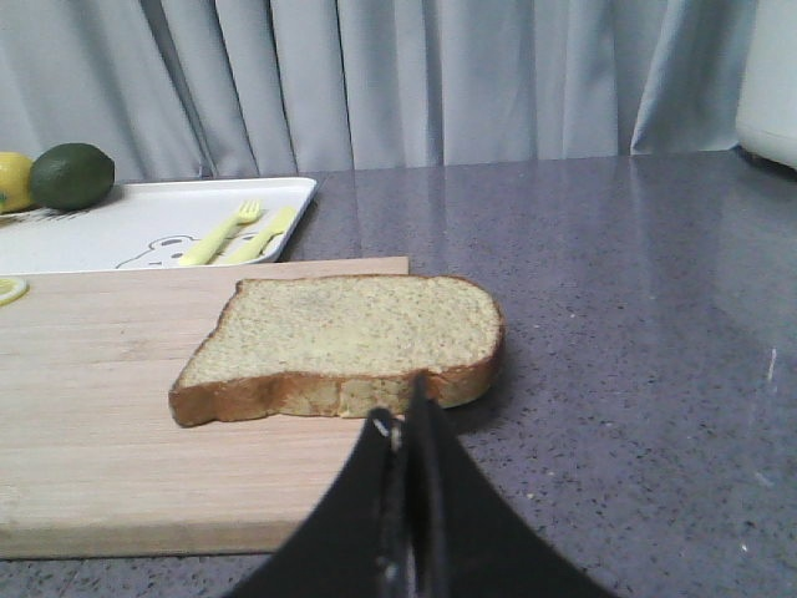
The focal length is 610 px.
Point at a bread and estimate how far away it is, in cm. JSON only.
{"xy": [333, 345], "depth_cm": 27.6}
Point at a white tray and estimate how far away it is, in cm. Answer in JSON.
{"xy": [147, 223], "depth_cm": 58.6}
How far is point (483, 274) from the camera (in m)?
0.43
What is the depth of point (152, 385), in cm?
29.1
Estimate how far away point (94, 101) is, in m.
0.74
